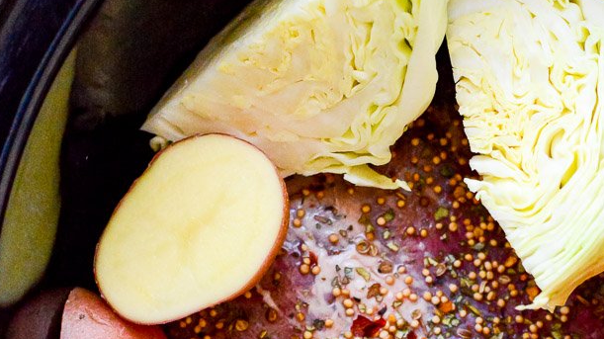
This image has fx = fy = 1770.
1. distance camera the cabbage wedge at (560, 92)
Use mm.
about 501 mm
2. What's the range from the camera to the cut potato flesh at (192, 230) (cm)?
about 51.7 cm
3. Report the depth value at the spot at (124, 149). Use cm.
about 52.2 cm
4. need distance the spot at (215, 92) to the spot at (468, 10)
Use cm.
about 7.7 cm
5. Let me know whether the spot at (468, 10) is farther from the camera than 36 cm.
yep
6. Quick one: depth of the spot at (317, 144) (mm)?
about 525 mm
